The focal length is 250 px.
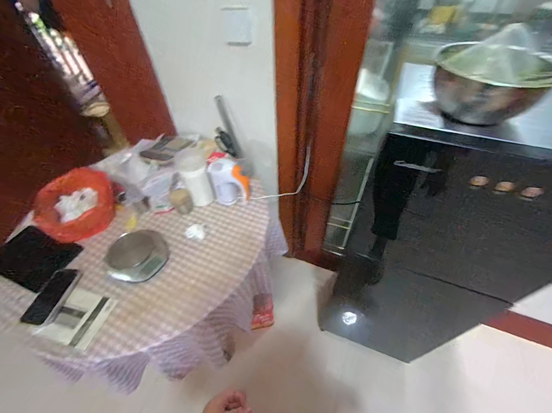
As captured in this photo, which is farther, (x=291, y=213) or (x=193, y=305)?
(x=291, y=213)

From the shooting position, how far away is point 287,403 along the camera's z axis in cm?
114.7

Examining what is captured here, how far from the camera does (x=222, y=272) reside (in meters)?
0.771

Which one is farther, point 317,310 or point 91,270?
point 317,310

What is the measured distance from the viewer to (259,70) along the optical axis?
0.876m

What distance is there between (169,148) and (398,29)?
2.148 meters

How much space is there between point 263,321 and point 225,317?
52.2 centimetres

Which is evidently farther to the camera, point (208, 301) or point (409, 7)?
point (409, 7)

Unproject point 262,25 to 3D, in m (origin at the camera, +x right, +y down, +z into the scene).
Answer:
(-0.041, -0.572, 0.786)

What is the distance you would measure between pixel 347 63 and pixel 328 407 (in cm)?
133.8

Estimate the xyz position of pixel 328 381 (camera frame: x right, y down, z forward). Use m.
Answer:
(0.234, 0.783, 1.159)

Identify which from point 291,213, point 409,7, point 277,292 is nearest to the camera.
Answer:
point 291,213

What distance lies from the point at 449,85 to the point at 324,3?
1.422ft

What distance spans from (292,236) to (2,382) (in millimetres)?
1281

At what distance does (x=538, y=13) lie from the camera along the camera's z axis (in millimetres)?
1764

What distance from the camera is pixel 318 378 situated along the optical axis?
3.848ft

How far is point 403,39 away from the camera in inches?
83.26

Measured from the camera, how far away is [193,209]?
35.78 inches

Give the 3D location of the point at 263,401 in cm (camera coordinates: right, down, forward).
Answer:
(-5.5, 87.1, 115.6)

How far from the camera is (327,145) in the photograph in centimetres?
99.8

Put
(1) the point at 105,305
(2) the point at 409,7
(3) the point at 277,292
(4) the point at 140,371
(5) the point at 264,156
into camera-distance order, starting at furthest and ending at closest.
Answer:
1. (2) the point at 409,7
2. (3) the point at 277,292
3. (5) the point at 264,156
4. (4) the point at 140,371
5. (1) the point at 105,305

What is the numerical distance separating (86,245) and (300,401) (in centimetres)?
107.5

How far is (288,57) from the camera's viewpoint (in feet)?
2.509
